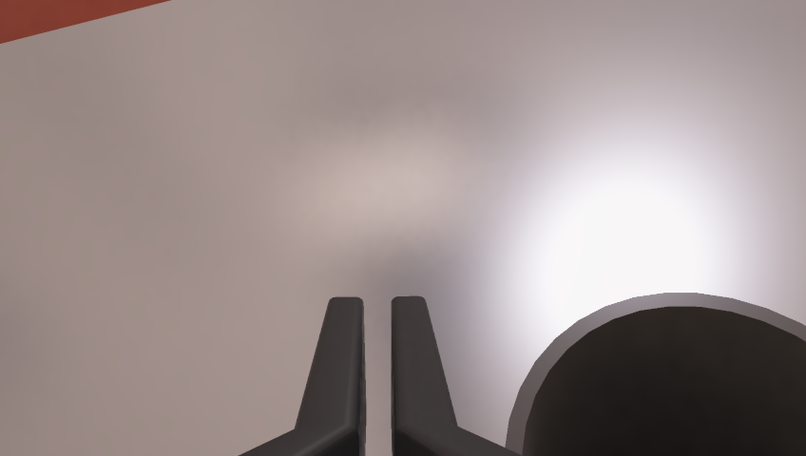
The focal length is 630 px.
The approach-axis offset between the TCP and the spot at x=4, y=205 is 185mm.
The spot at x=97, y=331 lies roughly 186mm from the fingertips.
From the hand's current position, the spot at x=4, y=205 is to the left.
The off-center distance of the spot at x=345, y=213 from the gripper centerline is 15mm to the left.
Along the camera's viewing axis, the spot at x=345, y=213 is 257mm out.
